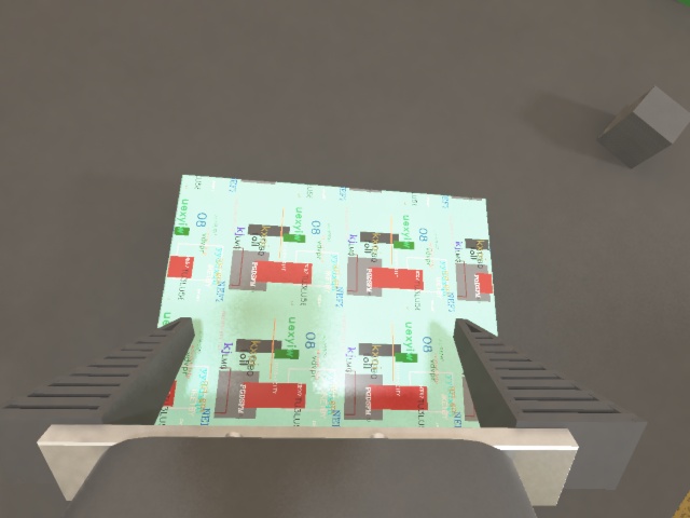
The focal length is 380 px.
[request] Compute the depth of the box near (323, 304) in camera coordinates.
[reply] About 18.2 centimetres.
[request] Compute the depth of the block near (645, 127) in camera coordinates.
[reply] About 24.3 centimetres.
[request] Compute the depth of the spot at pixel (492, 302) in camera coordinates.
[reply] About 19.3 centimetres.
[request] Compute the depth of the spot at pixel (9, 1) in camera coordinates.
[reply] About 24.4 centimetres.
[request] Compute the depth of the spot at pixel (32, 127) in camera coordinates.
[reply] About 22.2 centimetres.
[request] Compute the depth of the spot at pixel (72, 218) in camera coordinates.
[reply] About 21.0 centimetres.
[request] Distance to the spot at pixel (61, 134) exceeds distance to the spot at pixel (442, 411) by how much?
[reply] by 4.8 centimetres
